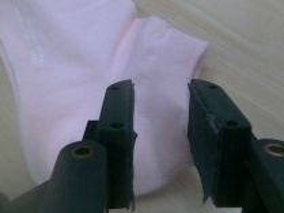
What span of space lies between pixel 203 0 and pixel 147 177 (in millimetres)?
123

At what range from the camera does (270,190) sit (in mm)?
61

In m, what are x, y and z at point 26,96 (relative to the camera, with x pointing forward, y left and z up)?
(0.141, 0.056, 0.005)

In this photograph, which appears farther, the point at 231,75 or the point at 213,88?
the point at 231,75

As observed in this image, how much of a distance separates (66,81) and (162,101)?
5.6 centimetres

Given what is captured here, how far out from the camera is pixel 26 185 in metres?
0.116

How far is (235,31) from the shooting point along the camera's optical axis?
0.163 meters

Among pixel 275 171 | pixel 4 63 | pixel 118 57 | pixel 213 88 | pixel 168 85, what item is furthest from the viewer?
pixel 4 63

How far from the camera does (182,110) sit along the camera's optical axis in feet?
0.355

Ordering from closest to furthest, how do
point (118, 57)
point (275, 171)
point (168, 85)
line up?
point (275, 171)
point (168, 85)
point (118, 57)

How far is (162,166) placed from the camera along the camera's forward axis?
0.325ft

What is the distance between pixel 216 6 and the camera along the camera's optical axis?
17.4 cm

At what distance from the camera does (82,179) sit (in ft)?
0.200

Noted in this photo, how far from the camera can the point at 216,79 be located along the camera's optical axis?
0.148m

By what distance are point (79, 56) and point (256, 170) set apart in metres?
0.107

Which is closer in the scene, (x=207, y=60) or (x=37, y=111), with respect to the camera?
(x=37, y=111)

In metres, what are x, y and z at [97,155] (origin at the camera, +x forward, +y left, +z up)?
(0.068, 0.010, -0.011)

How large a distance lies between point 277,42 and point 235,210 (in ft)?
0.300

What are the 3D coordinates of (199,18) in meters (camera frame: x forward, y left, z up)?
(0.170, -0.033, 0.052)

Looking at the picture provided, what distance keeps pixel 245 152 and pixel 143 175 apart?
0.118ft

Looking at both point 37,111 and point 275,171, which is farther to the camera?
point 37,111

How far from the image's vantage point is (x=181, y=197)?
0.395 feet
